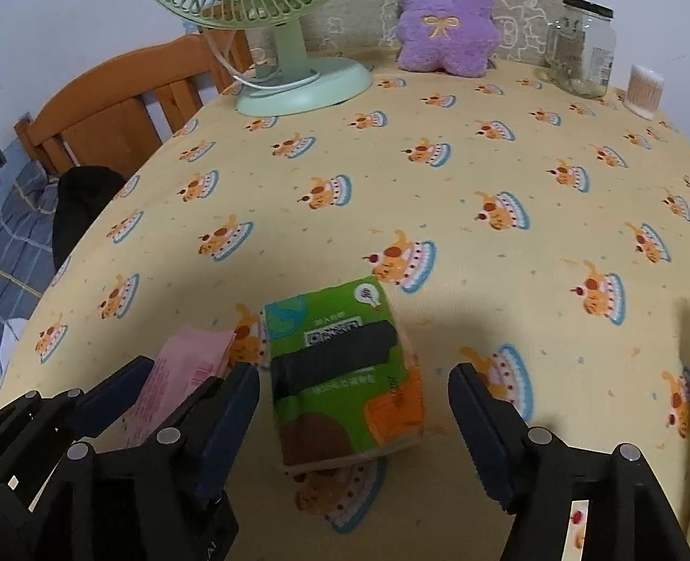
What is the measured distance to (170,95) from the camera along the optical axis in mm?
546

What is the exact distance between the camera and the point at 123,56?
47.1 cm

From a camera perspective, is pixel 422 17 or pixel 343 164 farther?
pixel 422 17

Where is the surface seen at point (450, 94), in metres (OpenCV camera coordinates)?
(0.116, -0.207, 0.319)

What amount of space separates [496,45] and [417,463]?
46.5cm

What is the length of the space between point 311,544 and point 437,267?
146mm

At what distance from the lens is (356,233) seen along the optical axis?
0.197 meters

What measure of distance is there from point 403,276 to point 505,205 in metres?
0.090

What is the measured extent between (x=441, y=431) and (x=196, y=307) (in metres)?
0.144

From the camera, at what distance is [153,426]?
0.406 feet

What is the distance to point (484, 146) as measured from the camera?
244mm

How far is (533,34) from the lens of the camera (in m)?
0.352

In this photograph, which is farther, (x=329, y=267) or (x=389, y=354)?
(x=329, y=267)

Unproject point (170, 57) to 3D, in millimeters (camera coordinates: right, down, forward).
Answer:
(-334, -423, 471)

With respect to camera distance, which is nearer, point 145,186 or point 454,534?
point 454,534

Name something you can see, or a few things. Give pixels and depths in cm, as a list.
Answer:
- green tissue pack (340, 371): 11.9 cm

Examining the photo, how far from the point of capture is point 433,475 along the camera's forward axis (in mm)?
112

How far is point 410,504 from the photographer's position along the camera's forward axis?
106 mm
